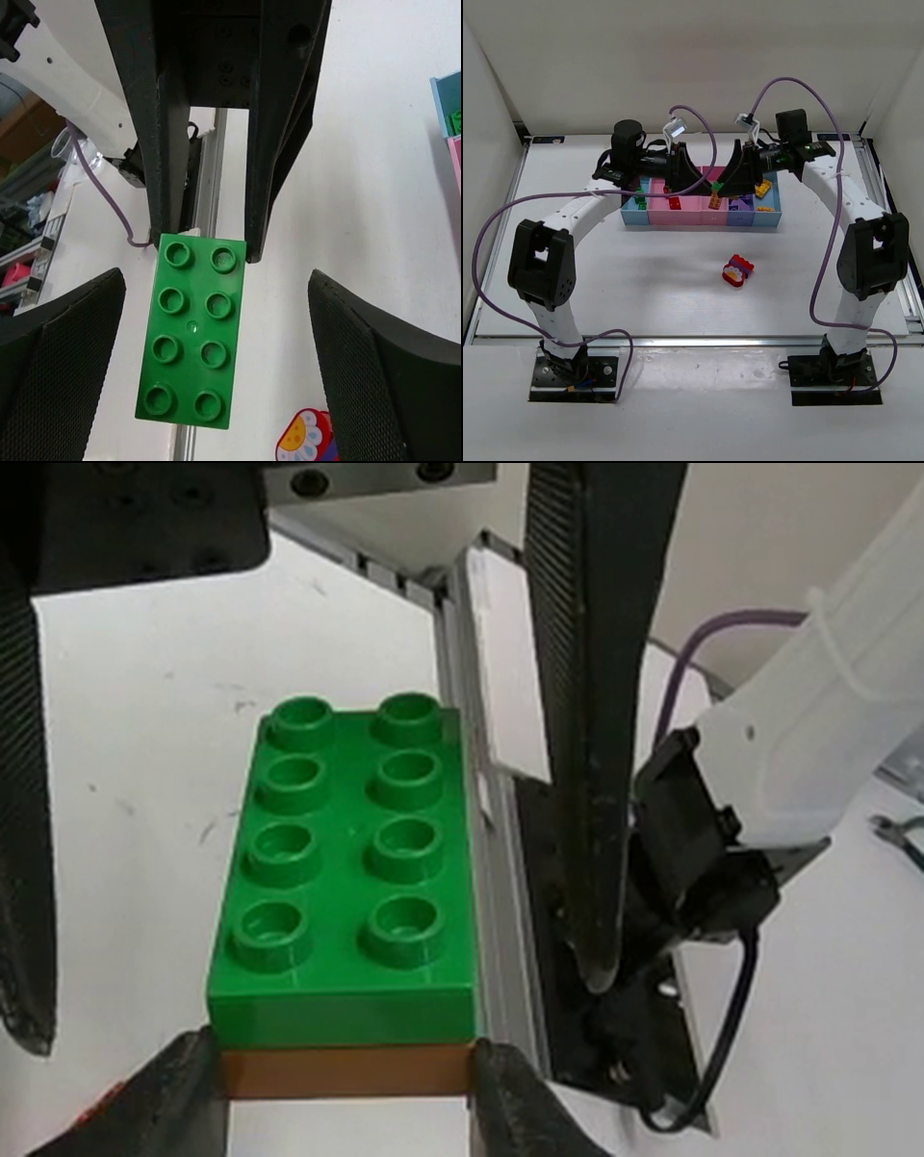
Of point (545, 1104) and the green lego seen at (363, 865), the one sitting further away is the green lego seen at (363, 865).
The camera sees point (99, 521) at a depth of 18.0cm.
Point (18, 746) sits 16.2cm from the camera.
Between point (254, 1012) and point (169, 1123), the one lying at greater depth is point (254, 1012).
